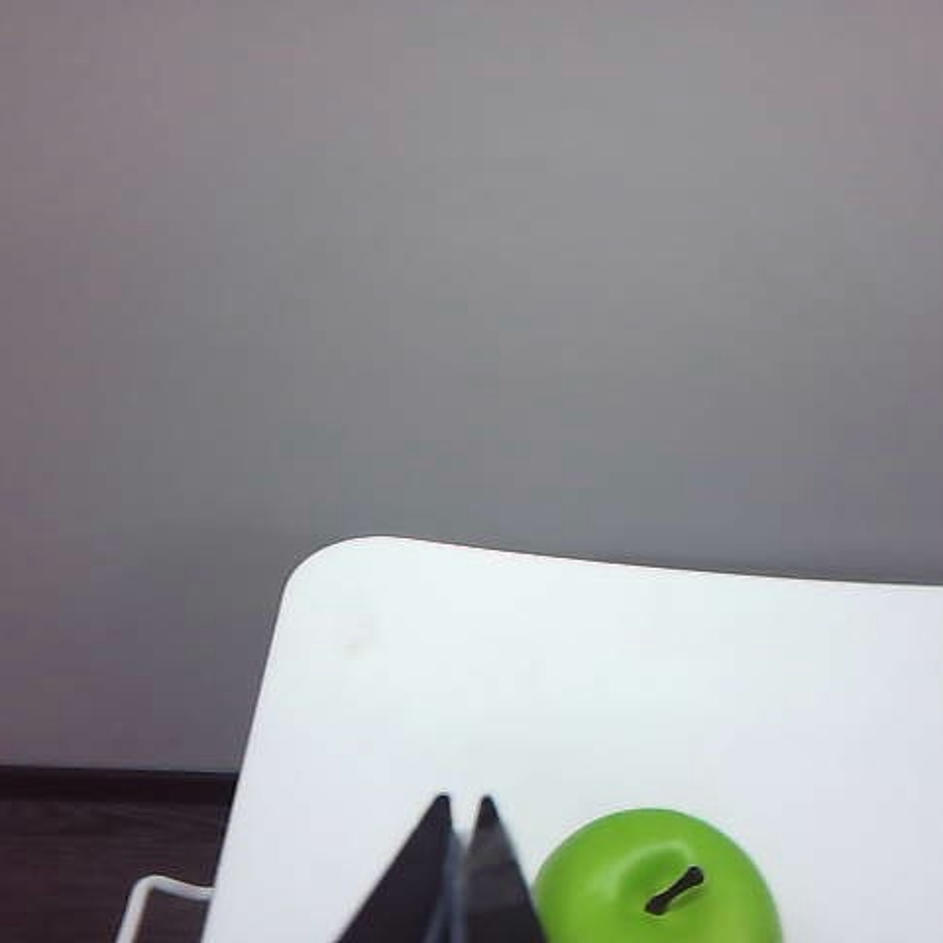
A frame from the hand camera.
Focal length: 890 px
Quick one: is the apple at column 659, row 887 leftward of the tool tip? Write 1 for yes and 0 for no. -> 0
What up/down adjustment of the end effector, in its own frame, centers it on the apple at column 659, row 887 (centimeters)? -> down 16.0
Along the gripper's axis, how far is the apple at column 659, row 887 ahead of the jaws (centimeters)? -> 11.1
